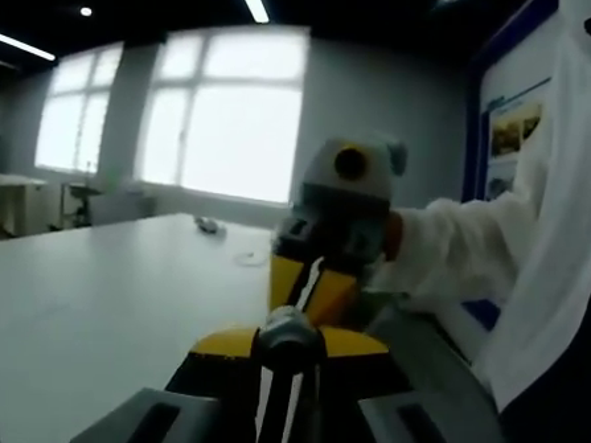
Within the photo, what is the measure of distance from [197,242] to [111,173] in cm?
217.1

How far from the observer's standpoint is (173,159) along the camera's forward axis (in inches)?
102.60

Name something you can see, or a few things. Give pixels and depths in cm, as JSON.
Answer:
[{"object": "gland", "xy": [290, 332], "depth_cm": 9.2}]

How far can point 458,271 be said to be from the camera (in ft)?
1.026

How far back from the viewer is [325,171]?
0.224 meters

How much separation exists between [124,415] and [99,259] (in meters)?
1.017

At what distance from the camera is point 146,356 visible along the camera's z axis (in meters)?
0.434

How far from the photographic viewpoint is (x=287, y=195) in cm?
251.1

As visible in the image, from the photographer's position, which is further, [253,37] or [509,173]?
[253,37]

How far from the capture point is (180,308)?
0.660 m

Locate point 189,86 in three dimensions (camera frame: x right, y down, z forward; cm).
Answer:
(-108.6, -137.4, 249.0)

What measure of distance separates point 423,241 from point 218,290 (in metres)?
0.680

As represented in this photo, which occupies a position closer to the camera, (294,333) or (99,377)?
(294,333)

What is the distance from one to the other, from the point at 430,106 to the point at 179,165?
99.15 inches

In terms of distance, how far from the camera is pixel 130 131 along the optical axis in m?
2.583

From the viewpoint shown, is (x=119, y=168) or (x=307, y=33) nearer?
(x=307, y=33)

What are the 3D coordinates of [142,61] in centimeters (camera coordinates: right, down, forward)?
(-175.9, -180.8, 247.2)

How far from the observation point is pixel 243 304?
0.772 metres
